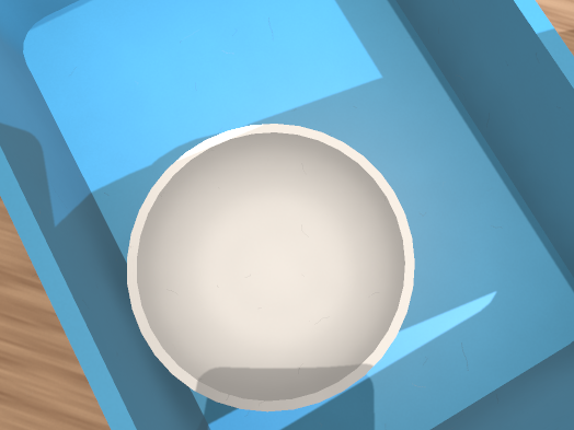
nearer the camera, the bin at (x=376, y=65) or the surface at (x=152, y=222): The surface at (x=152, y=222)
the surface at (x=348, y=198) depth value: 7.9 inches
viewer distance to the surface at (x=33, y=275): 8.5 inches
